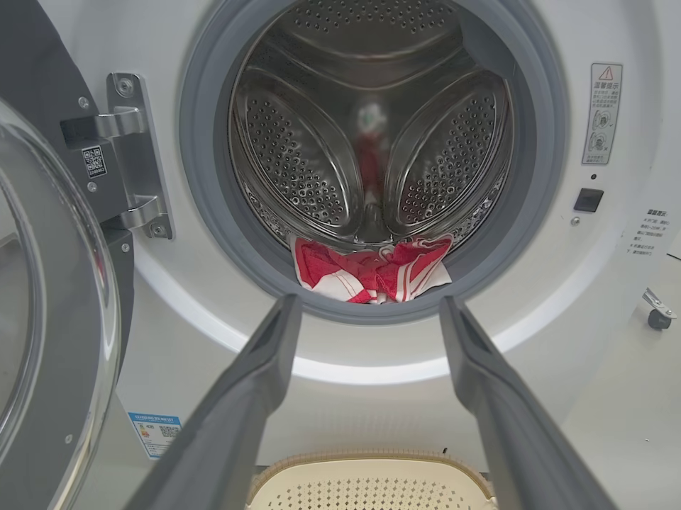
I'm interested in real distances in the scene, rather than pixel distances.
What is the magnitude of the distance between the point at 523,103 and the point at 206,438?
31.8 cm

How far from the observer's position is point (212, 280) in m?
0.365

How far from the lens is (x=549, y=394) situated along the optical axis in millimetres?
393

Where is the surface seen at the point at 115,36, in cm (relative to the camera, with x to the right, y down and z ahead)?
(-16.4, -16.0, 26.7)

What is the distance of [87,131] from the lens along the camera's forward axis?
0.826ft

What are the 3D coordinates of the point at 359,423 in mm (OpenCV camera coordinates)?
(24, 221, 433)

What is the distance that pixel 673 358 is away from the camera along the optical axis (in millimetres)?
776

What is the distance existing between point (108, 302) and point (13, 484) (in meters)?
0.137

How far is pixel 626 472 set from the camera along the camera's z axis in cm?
51.9

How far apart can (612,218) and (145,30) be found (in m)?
0.417

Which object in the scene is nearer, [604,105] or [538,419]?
[538,419]

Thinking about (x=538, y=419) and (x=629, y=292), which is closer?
(x=538, y=419)

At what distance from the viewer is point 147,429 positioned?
46.3 centimetres

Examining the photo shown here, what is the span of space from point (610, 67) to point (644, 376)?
0.828 metres

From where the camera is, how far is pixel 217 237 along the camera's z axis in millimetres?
338

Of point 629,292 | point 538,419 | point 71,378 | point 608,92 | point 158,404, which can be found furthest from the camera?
point 158,404

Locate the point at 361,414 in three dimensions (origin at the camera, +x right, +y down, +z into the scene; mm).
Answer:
(26, 205, 424)

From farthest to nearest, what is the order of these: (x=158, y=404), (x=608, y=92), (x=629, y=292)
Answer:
(x=158, y=404) > (x=629, y=292) > (x=608, y=92)

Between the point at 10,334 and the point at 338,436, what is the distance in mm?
366

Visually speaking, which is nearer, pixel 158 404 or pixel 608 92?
pixel 608 92

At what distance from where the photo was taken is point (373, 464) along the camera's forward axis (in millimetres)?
402

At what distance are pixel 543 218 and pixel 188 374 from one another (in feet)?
1.372

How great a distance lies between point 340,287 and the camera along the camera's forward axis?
0.375 metres
